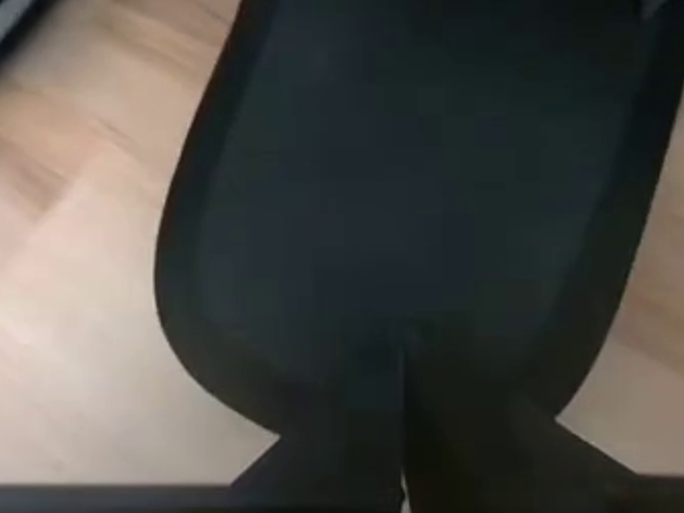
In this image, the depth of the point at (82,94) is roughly 14.5 centimetres.
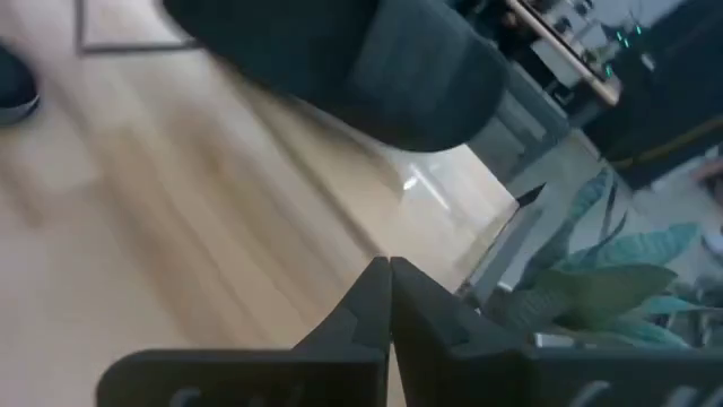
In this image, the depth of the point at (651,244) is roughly 33.5 centimetres.
